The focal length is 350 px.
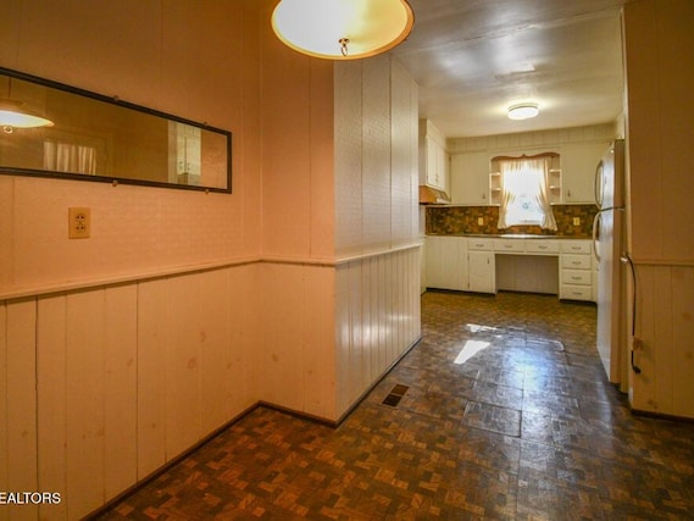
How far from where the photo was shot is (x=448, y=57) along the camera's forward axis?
2935mm

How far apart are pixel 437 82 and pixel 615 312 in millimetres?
2531

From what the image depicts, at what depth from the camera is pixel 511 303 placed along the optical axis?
17.1ft

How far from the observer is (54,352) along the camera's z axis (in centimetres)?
126

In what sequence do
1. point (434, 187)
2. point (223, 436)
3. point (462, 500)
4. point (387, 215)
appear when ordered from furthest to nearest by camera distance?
1. point (434, 187)
2. point (387, 215)
3. point (223, 436)
4. point (462, 500)

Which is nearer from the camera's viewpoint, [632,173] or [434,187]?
[632,173]

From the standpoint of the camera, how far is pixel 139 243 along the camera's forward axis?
1530 mm

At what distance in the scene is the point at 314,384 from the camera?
2.11 metres

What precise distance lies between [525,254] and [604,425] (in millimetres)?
3819

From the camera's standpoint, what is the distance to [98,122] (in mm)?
1361

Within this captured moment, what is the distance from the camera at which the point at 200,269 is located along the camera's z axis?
1.82m

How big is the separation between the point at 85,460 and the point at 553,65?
420 centimetres

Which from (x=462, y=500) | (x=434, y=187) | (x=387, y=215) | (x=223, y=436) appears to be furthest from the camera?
(x=434, y=187)

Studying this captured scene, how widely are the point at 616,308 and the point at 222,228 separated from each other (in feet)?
8.93

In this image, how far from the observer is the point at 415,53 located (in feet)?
9.30

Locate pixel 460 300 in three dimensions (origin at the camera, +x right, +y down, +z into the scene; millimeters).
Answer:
(1709, 605, 5345)

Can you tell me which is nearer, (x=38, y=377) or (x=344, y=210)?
(x=38, y=377)

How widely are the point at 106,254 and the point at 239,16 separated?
155cm

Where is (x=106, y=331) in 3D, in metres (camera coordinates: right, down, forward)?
(-0.98, 0.29, 1.42)

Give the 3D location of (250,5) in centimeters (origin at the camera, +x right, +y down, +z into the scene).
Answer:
(-57, -150, 207)

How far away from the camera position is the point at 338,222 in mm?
2044

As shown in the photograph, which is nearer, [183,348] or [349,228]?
[183,348]

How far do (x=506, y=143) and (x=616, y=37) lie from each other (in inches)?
123
